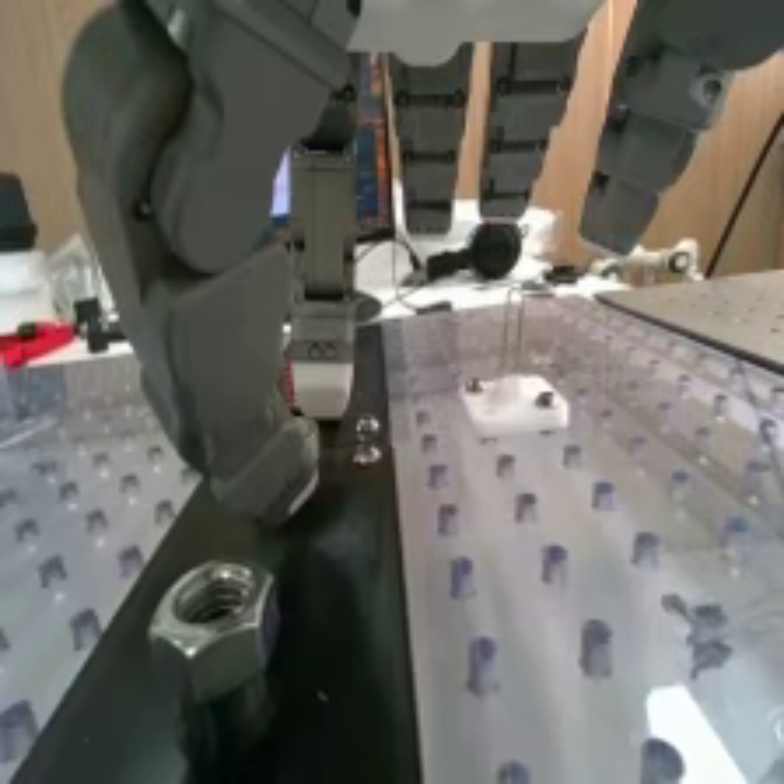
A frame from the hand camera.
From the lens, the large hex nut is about 8 cm away.
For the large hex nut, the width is 2 cm.
